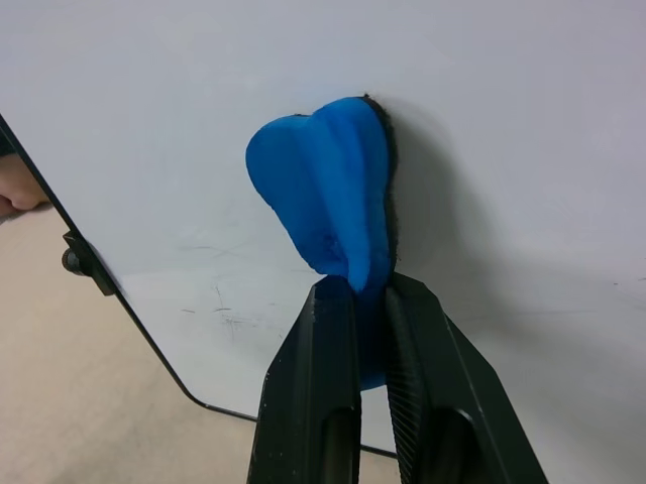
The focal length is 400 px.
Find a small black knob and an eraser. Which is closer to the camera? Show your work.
Small black knob: at (73, 260), depth ≈ 15.8 cm
Eraser: at (328, 197), depth ≈ 8.6 cm
Compare the depths: 8.6 < 15.8
Answer: eraser
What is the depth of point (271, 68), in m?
0.09
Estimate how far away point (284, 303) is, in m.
0.14
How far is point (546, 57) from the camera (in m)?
0.07
